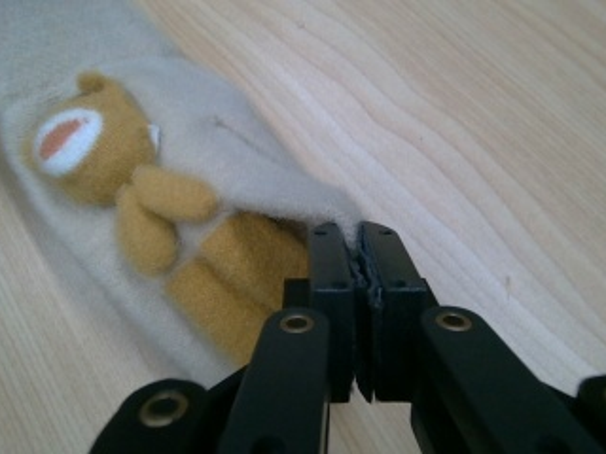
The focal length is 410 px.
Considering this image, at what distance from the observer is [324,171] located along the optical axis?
193 mm

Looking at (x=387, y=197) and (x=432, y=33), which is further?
(x=432, y=33)

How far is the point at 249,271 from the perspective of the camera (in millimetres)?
125

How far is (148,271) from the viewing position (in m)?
0.145

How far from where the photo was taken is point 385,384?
0.076 meters

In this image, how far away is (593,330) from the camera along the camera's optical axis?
16.6 cm

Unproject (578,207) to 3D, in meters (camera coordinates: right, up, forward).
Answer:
(0.127, 0.009, 0.185)

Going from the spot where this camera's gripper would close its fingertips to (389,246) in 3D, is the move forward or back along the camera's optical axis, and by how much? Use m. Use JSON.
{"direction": "back", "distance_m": 0.020}

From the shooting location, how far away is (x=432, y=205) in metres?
0.186

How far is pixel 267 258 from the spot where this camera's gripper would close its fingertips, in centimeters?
2.9

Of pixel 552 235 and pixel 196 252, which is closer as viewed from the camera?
pixel 196 252

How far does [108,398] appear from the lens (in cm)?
15.8

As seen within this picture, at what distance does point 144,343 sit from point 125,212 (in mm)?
55

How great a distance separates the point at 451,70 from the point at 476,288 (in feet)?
0.377

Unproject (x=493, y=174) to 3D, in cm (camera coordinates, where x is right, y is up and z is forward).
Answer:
(9.0, 2.5, 19.1)

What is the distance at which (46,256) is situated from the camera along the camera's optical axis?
179 mm

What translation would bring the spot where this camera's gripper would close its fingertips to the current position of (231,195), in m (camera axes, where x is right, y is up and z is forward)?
(-0.034, 0.016, 0.015)

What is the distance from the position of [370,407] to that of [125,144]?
134mm

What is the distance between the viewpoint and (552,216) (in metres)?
0.184

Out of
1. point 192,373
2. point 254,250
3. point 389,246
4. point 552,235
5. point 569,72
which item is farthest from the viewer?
point 569,72

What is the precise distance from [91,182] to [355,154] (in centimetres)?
11.2

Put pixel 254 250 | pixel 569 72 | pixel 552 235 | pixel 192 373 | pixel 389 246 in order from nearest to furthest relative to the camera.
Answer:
pixel 389 246 → pixel 254 250 → pixel 192 373 → pixel 552 235 → pixel 569 72

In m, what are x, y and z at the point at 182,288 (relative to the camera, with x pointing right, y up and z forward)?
(-0.041, -0.021, 0.143)

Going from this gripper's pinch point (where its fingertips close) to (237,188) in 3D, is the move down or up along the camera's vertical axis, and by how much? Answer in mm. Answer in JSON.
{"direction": "up", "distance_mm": 18}

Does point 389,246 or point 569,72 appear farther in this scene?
point 569,72
